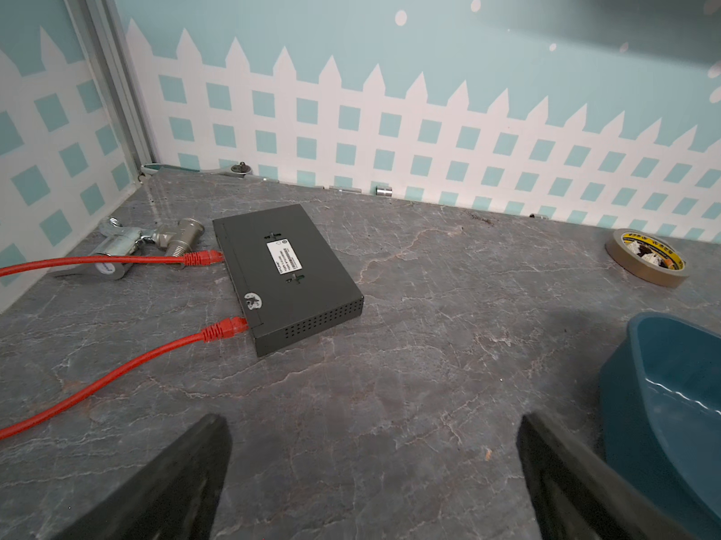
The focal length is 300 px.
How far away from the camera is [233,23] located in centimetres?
35.7

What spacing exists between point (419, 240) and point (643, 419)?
25.8cm

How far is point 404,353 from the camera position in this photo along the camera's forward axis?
10.54 inches

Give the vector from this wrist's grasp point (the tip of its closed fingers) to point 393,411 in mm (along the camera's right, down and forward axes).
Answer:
(23, 52, 134)

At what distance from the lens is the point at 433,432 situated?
0.735ft

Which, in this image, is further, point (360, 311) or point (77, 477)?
point (360, 311)

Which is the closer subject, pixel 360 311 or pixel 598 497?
pixel 598 497

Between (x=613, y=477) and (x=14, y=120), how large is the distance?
47.0 cm

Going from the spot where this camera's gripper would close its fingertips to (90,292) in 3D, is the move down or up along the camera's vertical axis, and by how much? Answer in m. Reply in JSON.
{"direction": "up", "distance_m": 0.030}

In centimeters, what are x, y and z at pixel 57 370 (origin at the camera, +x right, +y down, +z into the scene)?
(-21.4, 6.6, 22.1)

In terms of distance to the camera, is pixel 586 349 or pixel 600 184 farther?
pixel 600 184

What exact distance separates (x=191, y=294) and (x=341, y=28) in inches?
13.09

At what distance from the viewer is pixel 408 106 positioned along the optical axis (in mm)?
413

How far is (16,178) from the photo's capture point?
29.1 centimetres

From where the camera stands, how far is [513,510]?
19.7 cm

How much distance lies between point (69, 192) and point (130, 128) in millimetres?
113

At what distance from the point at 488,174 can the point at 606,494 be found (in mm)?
480

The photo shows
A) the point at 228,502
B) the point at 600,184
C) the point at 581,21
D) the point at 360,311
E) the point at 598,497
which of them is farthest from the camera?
the point at 600,184

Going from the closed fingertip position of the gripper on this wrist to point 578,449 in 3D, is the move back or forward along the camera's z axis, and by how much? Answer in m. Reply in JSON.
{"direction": "back", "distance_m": 0.022}

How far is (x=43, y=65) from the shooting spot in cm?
30.6

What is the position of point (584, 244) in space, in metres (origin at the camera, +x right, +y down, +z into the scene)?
(0.334, -0.036, 0.440)

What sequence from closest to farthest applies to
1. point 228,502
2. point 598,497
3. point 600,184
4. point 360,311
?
1. point 598,497
2. point 228,502
3. point 360,311
4. point 600,184

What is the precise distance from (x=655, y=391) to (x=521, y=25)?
399 mm

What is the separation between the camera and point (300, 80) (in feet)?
1.29

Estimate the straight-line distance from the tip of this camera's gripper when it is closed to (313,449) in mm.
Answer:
132

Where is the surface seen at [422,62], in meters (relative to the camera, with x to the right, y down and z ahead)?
(0.080, -0.252, 0.380)

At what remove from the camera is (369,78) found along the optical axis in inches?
15.44
